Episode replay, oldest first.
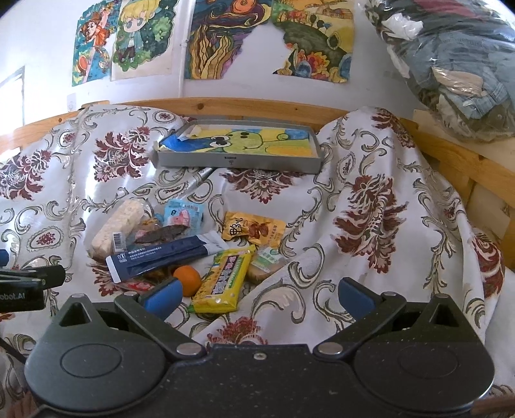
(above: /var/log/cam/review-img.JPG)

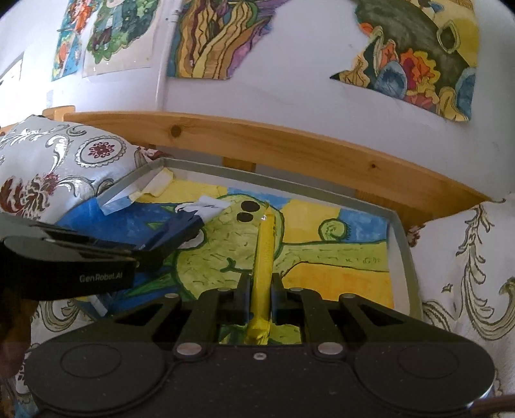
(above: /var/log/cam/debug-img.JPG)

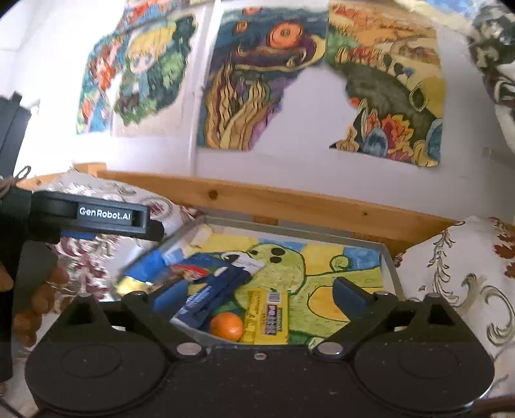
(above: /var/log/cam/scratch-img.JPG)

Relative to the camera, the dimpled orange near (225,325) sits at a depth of 0.230m.
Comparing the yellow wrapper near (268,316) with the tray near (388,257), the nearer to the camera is the yellow wrapper.
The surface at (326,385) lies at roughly 0.042m from the camera.
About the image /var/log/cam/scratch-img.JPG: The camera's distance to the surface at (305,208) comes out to 0.423m.
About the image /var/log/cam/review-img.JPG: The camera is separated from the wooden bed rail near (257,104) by 0.646m.
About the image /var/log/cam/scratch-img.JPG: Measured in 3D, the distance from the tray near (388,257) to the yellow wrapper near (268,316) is 0.222m.
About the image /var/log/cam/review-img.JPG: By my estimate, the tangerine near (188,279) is 0.268m from the camera.
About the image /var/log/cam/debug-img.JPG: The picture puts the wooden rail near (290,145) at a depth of 0.300m.
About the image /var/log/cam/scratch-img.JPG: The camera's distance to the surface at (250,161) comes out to 0.501m.
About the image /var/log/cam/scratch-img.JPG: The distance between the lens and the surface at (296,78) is 0.432m.
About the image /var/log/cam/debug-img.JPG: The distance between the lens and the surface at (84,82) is 0.421m.
